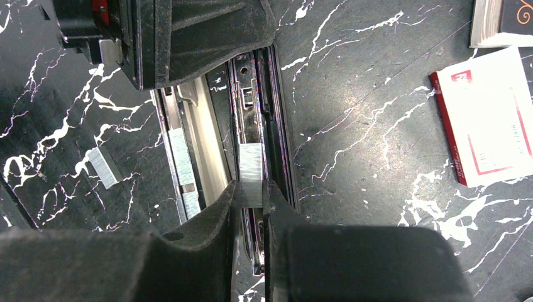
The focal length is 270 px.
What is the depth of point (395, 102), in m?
0.165
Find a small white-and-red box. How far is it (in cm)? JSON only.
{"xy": [483, 97], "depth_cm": 14.5}
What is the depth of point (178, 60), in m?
0.109
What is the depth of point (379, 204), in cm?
17.3
